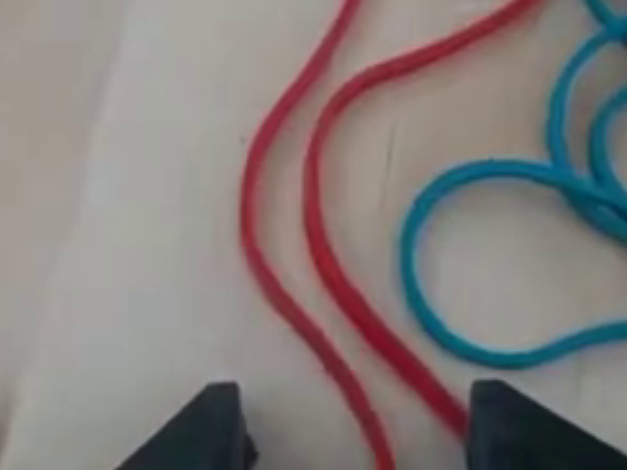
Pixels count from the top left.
Point <283, 116> is how far from the camera (centimetres)? Roughly is fine. 12
For this image, determine the depth of point <304, 145>. (Unit: centimetres) Roughly is fine. 12
Point <304, 145> to point <134, 301>, how far (centimetres)? Roughly is fine. 3
